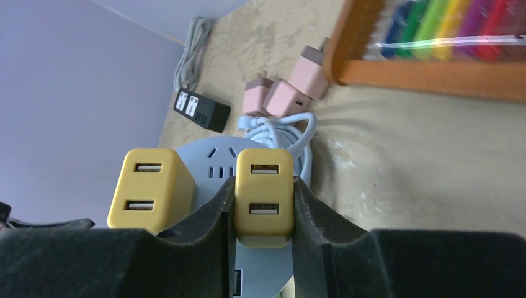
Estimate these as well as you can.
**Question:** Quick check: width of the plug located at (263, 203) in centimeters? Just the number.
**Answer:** 2.4

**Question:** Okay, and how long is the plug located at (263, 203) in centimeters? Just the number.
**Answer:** 4.3

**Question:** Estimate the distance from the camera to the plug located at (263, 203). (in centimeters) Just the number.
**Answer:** 11.2

